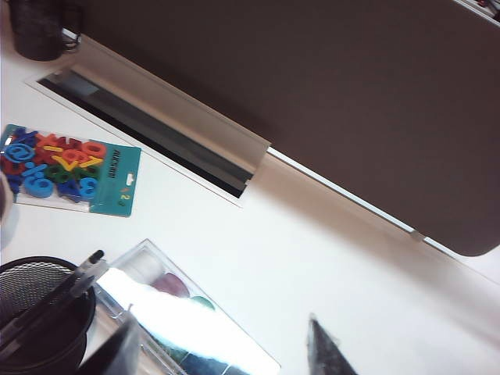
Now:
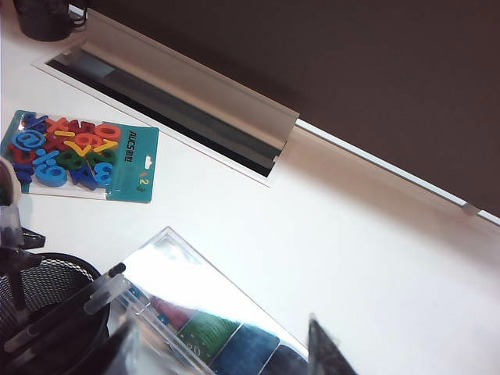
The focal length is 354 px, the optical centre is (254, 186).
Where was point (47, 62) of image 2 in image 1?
[38, 81]
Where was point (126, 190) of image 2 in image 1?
[108, 204]
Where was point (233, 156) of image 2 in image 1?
[209, 178]
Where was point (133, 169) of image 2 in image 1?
[116, 185]
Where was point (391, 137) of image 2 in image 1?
[349, 169]
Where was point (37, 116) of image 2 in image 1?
[27, 131]
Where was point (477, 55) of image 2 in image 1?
[421, 104]
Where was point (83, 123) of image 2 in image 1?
[70, 140]
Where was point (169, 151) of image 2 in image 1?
[150, 170]
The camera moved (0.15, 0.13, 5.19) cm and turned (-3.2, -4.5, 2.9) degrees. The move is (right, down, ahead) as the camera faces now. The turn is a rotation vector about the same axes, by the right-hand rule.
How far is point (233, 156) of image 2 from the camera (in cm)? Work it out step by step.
Same point in image 1: (209, 178)
Lens distortion: small
Corrected for the turn = (209, 178) rotated by (3.2, 4.5, -2.9) degrees = (236, 160)
Shift in y = 160 - 156 = 4 px, too small to triangulate
Estimated depth ≈ 51.7 cm
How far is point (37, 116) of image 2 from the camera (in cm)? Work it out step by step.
Same point in image 1: (27, 131)
Lens distortion: small
Corrected for the turn = (27, 131) rotated by (3.2, 4.5, -2.9) degrees = (60, 124)
Shift in x = 60 - 37 = 23 px
Pixels from centre = 60 - 254 = -194 px
Depth = (focal length · move right - pixels from centre · move ahead) / shift = (354 · 0.15 - (-194) · 5.19) / 23 = (53.1 - (-1006.86)) / 23 = 1059.96 / 23 = 46.1 cm
